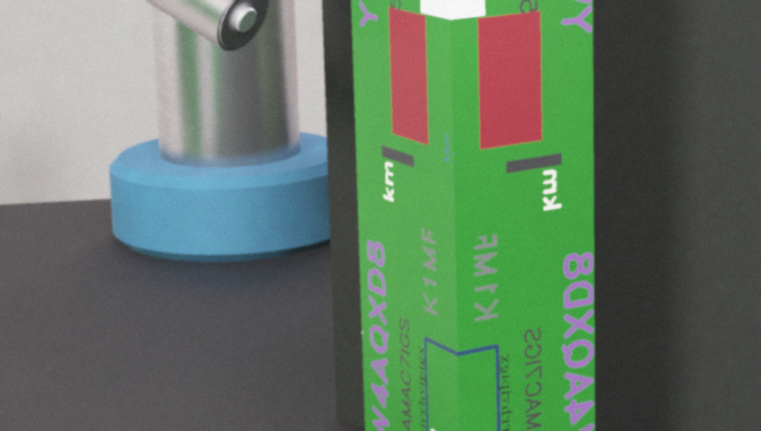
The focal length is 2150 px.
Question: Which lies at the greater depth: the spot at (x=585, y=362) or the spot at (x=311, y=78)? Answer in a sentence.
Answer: When the spot at (x=585, y=362) and the spot at (x=311, y=78) are compared by camera distance, the farther is the spot at (x=311, y=78).

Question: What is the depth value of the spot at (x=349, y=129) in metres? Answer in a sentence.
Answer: The distance from the camera to the spot at (x=349, y=129) is 0.650 meters.

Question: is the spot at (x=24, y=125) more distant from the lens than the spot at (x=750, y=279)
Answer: yes

